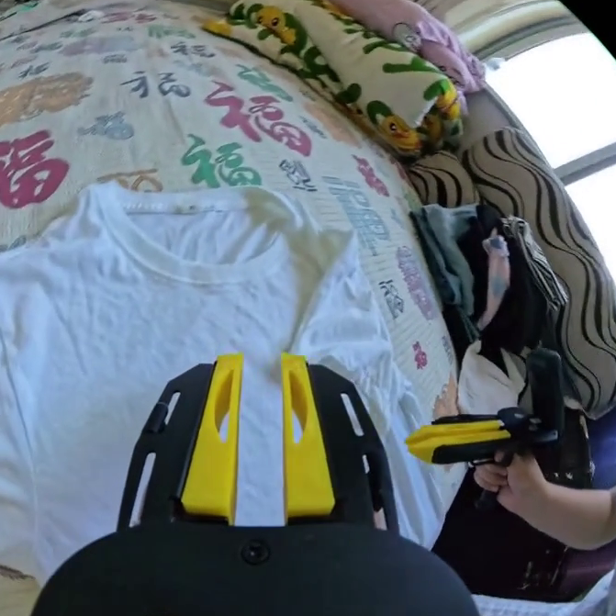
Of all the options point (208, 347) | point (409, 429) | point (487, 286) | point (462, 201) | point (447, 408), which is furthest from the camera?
point (462, 201)

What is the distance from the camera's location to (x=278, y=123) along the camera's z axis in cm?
36.3

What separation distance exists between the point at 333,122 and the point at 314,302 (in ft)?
1.720

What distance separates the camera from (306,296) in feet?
0.824

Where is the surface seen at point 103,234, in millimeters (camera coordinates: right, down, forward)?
(-146, -61, 149)

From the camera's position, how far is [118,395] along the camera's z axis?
0.124 metres

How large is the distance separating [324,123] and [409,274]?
36.6 cm

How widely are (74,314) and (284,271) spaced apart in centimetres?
18.0

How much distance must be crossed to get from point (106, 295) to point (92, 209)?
0.222 ft

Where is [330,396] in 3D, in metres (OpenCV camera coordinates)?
(0.009, 0.032, 0.093)

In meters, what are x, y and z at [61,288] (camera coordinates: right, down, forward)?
(-0.161, -0.021, 0.120)

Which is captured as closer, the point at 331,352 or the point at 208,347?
the point at 208,347

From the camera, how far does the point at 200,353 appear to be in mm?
168

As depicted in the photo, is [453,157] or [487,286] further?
[453,157]

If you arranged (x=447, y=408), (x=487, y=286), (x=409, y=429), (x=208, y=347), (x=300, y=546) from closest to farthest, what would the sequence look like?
(x=300, y=546) → (x=208, y=347) → (x=409, y=429) → (x=447, y=408) → (x=487, y=286)

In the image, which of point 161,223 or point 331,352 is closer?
point 161,223

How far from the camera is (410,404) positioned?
1.027 ft

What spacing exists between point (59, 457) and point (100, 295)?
110 mm

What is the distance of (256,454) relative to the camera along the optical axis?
16.8 centimetres

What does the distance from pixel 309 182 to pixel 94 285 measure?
0.965 feet

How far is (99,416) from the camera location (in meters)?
0.111

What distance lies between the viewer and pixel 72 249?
0.132 meters

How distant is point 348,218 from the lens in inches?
14.37
